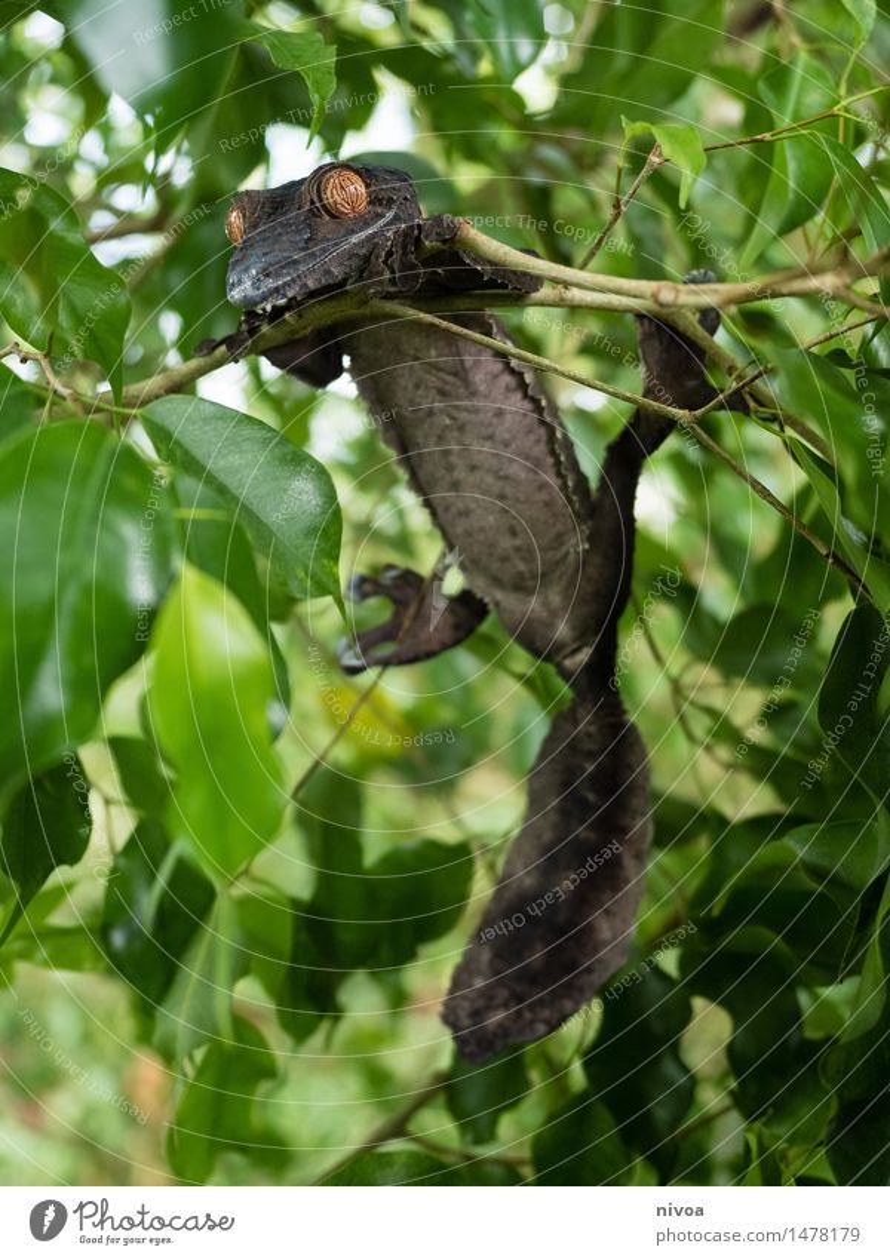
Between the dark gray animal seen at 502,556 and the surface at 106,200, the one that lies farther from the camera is the surface at 106,200.
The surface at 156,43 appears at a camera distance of 397 mm.
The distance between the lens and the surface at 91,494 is 307 mm.
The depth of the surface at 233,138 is 475 mm.
